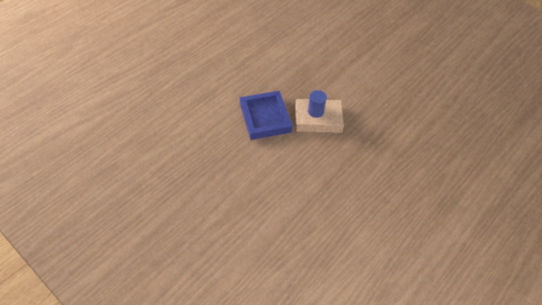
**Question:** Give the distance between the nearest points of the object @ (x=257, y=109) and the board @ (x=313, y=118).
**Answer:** 0.8 centimetres

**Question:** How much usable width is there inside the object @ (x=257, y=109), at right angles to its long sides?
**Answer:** 5.2 centimetres

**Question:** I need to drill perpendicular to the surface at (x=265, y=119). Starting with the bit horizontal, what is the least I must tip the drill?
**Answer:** 90 deg

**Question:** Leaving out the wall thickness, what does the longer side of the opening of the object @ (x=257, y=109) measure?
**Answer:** 6.2 centimetres

